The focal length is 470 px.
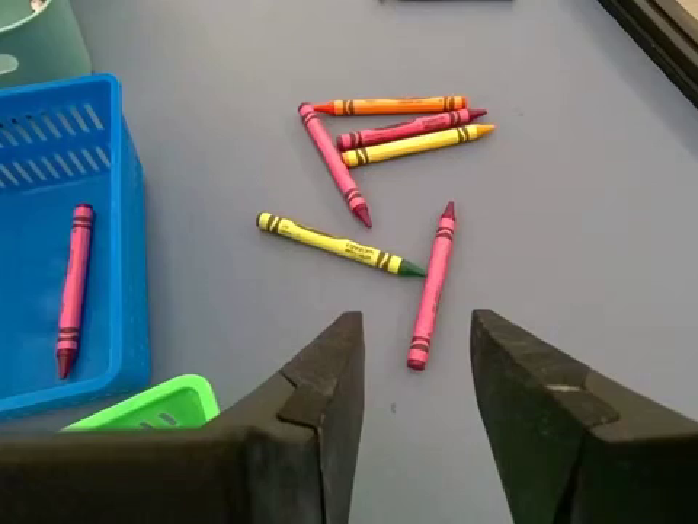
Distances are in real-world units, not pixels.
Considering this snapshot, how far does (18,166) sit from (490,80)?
0.275 metres

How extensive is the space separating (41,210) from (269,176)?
123mm

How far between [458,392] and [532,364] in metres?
0.143

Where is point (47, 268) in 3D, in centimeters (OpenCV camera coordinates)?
(-15.3, 0.3, 24.5)

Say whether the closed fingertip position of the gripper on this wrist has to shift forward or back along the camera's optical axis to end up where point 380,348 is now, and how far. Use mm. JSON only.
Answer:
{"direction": "forward", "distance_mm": 113}

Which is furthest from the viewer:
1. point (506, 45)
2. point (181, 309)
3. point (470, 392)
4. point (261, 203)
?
point (506, 45)

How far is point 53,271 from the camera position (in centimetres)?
24.4

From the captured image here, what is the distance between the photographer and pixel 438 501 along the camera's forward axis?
0.192 meters

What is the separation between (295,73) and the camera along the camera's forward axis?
0.995 feet

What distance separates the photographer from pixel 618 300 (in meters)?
0.227

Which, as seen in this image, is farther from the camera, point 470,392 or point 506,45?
point 506,45

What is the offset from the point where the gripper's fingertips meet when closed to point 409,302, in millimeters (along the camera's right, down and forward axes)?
(14, 1, 123)

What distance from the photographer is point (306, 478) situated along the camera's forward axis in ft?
0.181

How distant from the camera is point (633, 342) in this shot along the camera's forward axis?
0.714 feet

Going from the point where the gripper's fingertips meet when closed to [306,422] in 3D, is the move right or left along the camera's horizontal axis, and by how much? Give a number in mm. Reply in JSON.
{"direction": "left", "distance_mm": 21}

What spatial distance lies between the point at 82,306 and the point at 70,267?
0.020m

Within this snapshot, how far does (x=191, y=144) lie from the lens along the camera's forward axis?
0.280 metres

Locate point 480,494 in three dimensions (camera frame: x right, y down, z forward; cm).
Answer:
(5.5, 9.6, 19.2)

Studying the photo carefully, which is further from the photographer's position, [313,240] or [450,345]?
[313,240]

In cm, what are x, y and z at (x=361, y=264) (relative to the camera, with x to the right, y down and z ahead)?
(0.7, 0.1, 24.2)

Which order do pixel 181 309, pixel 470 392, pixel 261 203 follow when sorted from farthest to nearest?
pixel 261 203
pixel 181 309
pixel 470 392

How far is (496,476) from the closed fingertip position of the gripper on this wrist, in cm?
12.2

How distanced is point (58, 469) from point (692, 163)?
324mm

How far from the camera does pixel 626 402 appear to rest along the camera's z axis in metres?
0.063

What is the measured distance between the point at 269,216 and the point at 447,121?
0.386 ft

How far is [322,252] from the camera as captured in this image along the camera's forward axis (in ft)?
0.805

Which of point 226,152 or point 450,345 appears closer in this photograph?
point 450,345
